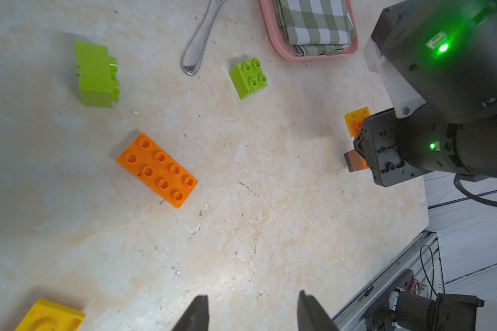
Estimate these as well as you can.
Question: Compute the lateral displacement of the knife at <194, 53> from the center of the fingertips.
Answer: Left: 5.6 cm

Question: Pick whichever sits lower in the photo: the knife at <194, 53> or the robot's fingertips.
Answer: The robot's fingertips

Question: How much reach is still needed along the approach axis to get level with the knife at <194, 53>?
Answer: 18.9 cm

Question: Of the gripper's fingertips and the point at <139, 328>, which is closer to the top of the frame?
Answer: The gripper's fingertips

